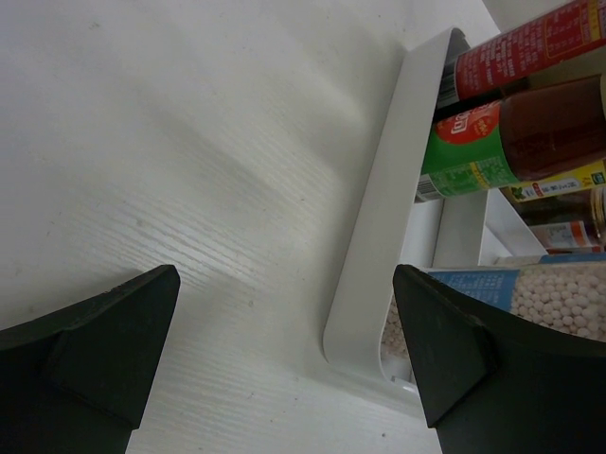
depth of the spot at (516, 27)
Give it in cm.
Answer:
Its depth is about 24.0 cm.
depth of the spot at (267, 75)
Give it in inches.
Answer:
Estimated at 8.4 in.
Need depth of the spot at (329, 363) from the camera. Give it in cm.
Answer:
Approximately 21.5 cm.
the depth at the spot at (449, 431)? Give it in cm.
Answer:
Close to 9.7 cm.
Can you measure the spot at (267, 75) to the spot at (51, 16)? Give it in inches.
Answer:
Close to 4.2 in.
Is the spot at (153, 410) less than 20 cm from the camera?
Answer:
Yes
